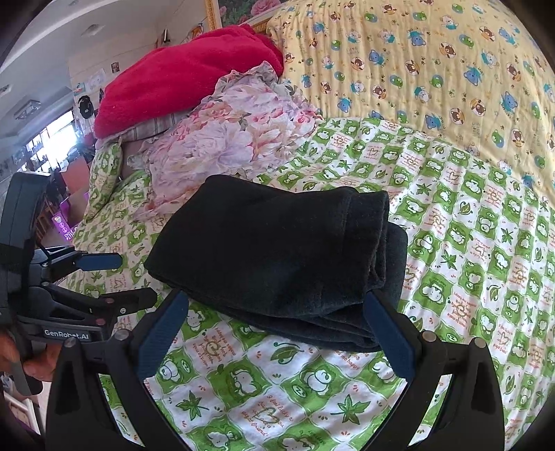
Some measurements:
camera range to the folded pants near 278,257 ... 17.1 cm
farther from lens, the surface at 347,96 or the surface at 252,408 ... the surface at 347,96
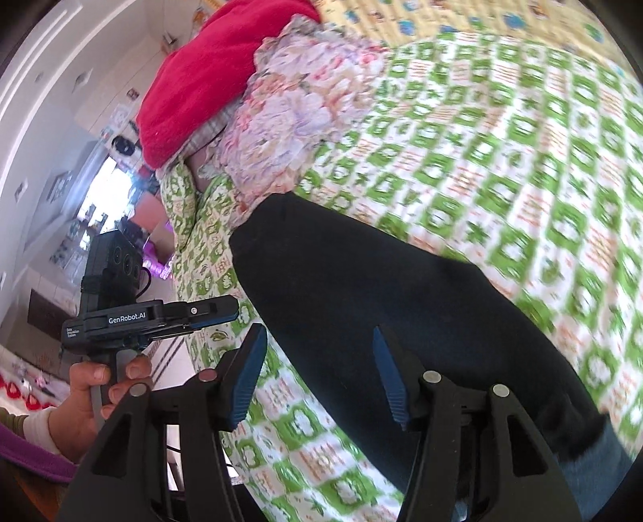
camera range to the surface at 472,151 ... 21.0 cm
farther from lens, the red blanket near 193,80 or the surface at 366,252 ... the red blanket near 193,80
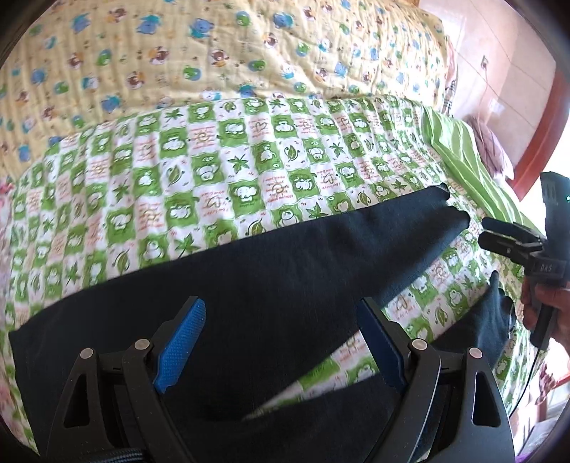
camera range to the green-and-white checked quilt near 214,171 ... 25.6 cm
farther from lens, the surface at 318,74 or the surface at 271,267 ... the surface at 318,74
